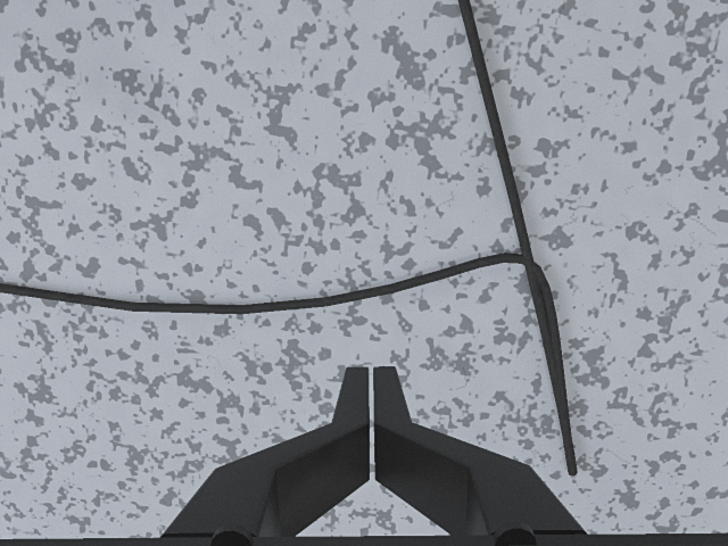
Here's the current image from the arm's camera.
range to the surface at x=299, y=302 (m):
0.240
camera depth of the surface at x=685, y=247 (m):
0.228
more distant of the surface at x=149, y=360 / the surface at x=114, y=14:
surface at x=149, y=360
the surface at x=567, y=127 z-depth (m):
0.217
